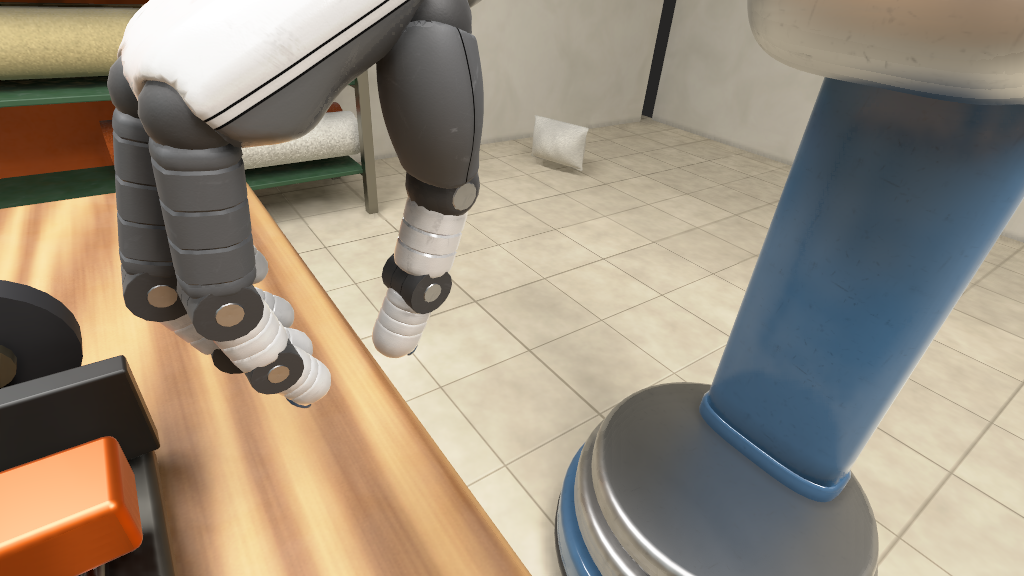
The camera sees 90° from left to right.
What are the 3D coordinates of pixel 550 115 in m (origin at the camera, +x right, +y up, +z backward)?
(0.288, 1.290, -3.863)

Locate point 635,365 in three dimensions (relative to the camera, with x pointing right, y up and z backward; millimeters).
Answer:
(409, -257, -1712)

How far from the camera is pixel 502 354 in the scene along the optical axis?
1.71m

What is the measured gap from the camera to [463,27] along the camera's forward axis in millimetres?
175

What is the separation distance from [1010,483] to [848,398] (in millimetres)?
1034

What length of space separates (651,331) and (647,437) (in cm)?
86.6

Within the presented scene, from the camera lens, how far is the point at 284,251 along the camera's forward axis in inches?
22.18

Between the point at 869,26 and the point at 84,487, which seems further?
the point at 869,26

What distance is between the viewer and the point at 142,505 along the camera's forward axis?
28.4 cm

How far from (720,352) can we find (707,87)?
9.787ft

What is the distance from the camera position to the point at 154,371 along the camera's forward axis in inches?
15.61

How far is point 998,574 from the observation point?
3.859 feet

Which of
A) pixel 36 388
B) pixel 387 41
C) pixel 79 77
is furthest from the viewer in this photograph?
pixel 79 77

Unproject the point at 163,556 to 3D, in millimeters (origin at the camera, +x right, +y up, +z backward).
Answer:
(-177, -136, -262)

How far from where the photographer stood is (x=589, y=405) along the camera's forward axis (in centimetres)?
154.2

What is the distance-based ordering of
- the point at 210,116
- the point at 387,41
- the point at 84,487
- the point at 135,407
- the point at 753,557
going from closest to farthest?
the point at 210,116 < the point at 387,41 < the point at 84,487 < the point at 135,407 < the point at 753,557

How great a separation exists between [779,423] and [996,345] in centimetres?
166.6

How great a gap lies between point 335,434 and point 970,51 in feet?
2.00

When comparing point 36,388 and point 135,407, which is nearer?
point 36,388

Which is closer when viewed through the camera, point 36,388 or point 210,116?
point 210,116

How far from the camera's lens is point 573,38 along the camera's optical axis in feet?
12.00

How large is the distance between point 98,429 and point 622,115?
175.37 inches

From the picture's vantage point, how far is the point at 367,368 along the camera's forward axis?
415 mm
